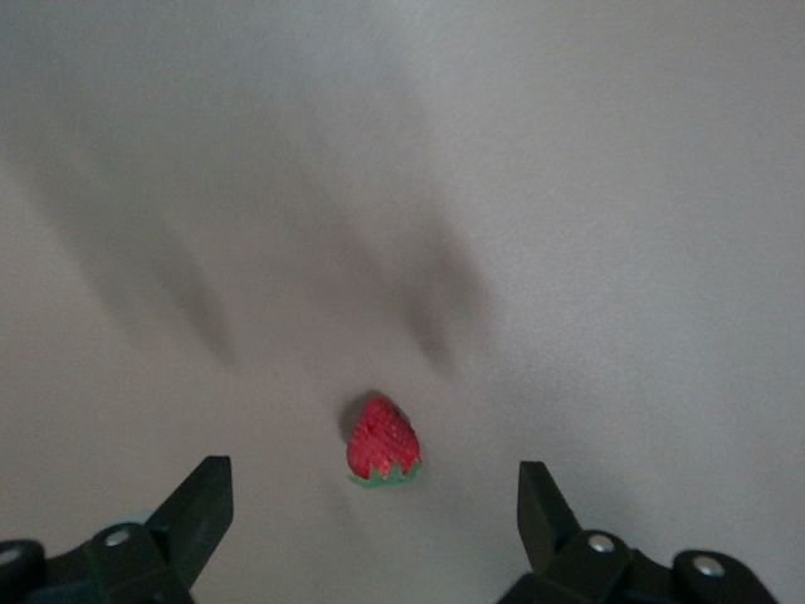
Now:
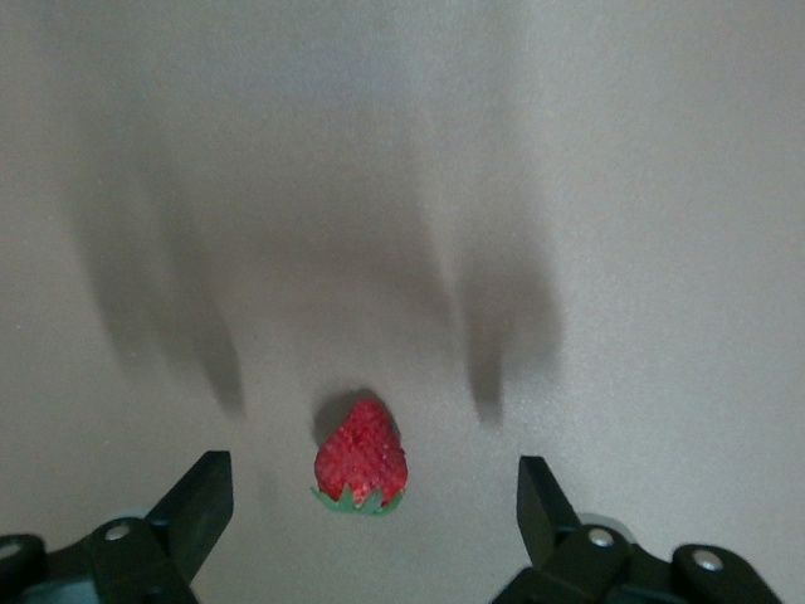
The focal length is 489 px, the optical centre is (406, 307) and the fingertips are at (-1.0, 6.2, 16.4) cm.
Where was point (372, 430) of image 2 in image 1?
[382, 419]
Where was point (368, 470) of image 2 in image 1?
[384, 449]
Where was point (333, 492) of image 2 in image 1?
[364, 473]
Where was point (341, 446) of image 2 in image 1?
[360, 437]
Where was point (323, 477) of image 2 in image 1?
[354, 464]
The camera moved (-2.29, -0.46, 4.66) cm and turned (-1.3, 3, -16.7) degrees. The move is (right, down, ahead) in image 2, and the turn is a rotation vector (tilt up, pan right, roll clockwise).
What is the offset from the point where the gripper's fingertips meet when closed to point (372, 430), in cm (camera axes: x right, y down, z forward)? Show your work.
Match in image 1: (382, 419)
Lens distortion: small
Without the rotation = (382, 419) rotated by (1.3, -3, 16.7) degrees = (327, 393)
Shift in x = 327 − 372 = -45 px
Pixels from centre = 327 − 406 = -79 px
Depth = (focal length × move right − pixels from centre × move ahead) ÷ shift = (489 × (-2.29) − (-79) × 4.66) ÷ (-45) = (-1119.81 − (-368.14)) ÷ (-45) = -751.67 ÷ (-45) = 16.7 cm
Right of the camera = (x − centre x) × depth ÷ focal length = (372 − 406) × 16.7 ÷ 489 = -1.2 cm
Down from the camera = (y − centre y) × depth ÷ focal length = (430 − 307) × 16.7 ÷ 489 = 4.2 cm
Offset = (right, down, depth) − fingertips = (-1.2, 4.2, 16.7) − (-1.0, 6.2, 16.4) = (-0.2, -2.0, 0.3) cm
Between the fingers? no
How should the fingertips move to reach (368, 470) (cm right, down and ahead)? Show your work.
Match in image 1: (384, 449)
Lens distortion: small
Without the rotation = (384, 449) rotated by (1.3, -3, 16.7) degrees = (320, 422)
Shift in x = 320 − 368 = -48 px
Pixels from centre = 320 − 406 = -86 px
Depth = (focal length × move right − pixels from centre × move ahead) ÷ shift = (489 × (-2.29) − (-86) × 4.66) ÷ (-48) = (-1119.81 − (-400.76)) ÷ (-48) = -719.05 ÷ (-48) = 15.0 cm
Right of the camera = (x − centre x) × depth ÷ focal length = (368 − 406) × 15.0 ÷ 489 = -1.2 cm
Down from the camera = (y − centre y) × depth ÷ focal length = (470 − 307) × 15.0 ÷ 489 = 5.0 cm
Offset = (right, down, depth) − fingertips = (-1.2, 5.0, 15.0) − (-1.0, 6.2, 16.4) = (-0.2, -1.2, -1.4) cm
Between the fingers? maybe
